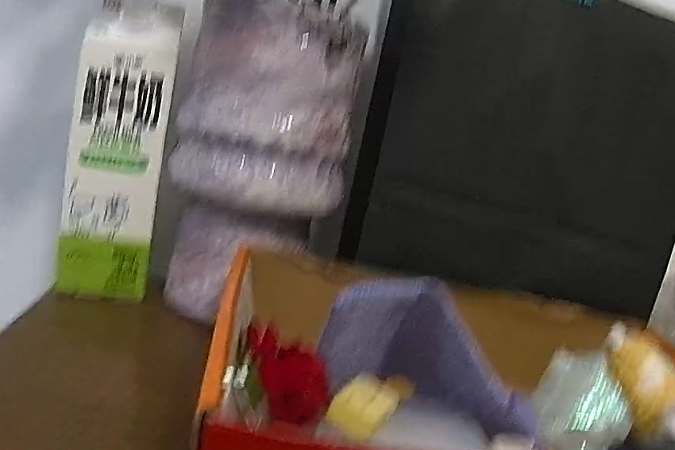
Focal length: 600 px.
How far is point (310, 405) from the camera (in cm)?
24.4
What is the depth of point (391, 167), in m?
0.403
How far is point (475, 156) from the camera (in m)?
0.401
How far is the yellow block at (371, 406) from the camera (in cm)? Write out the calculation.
Real size ≈ 2.4 cm
Opposite edges: (346, 383), (387, 421)
Size in pixels = √((387 − 346)² + (421 − 383)²) = 56 px
Depth = focal length × real size ÷ size in pixels = 600 × 2.4 ÷ 56 = 25.7 cm
